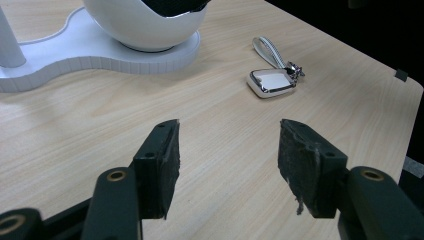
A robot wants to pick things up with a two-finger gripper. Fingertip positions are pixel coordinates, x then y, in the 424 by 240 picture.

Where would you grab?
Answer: [[263, 62], [284, 60]]

